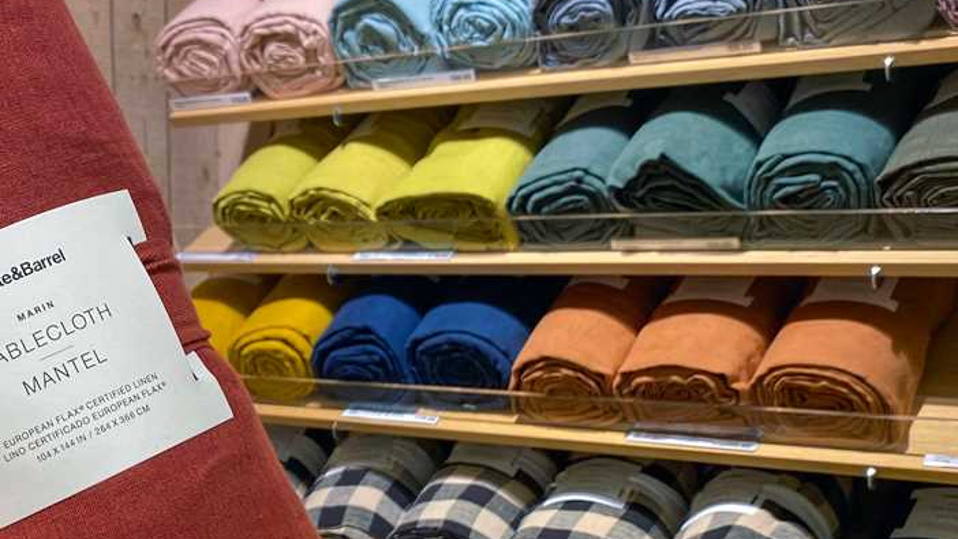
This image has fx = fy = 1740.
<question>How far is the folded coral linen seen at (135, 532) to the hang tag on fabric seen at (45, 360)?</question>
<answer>0.067 m</answer>
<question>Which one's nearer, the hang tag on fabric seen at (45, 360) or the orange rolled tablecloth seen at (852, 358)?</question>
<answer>The hang tag on fabric</answer>
